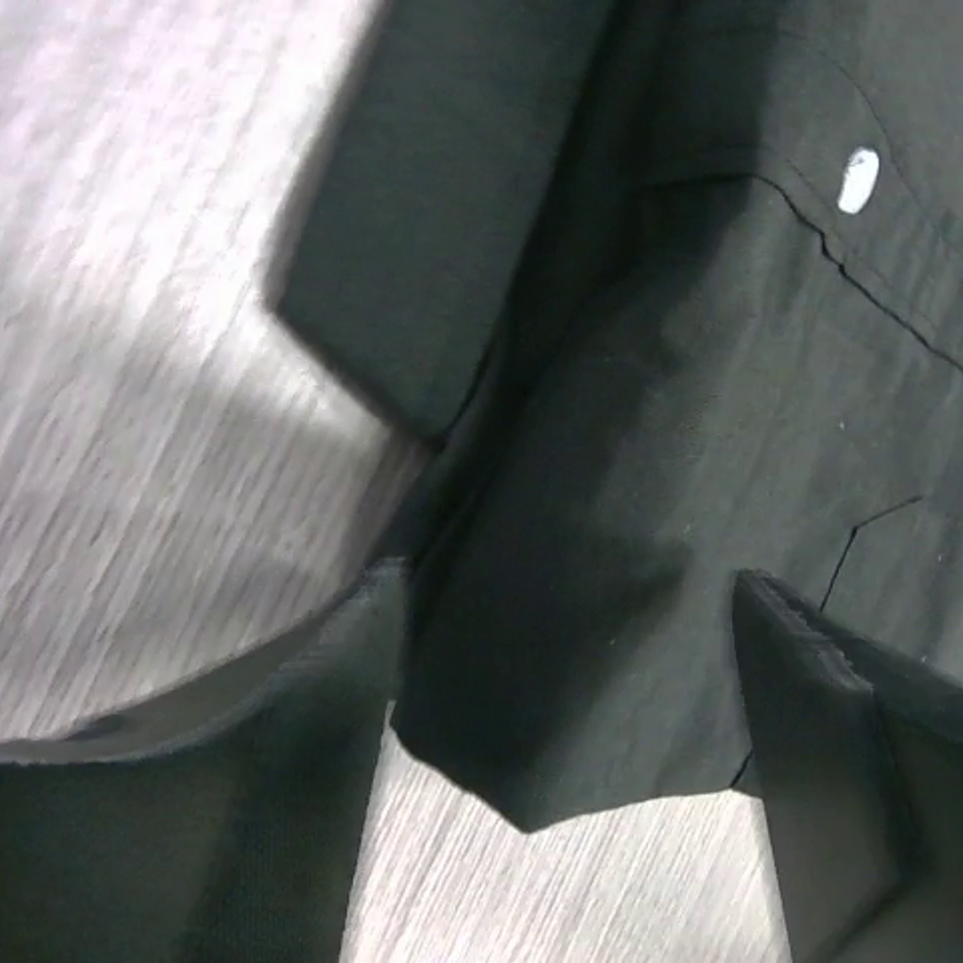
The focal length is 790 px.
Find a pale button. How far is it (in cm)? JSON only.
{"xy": [863, 161], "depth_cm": 16.4}
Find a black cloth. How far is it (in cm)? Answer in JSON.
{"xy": [747, 376], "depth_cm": 15.8}
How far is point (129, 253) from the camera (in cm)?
13.2
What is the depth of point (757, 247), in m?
0.150
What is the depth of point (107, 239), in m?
0.130
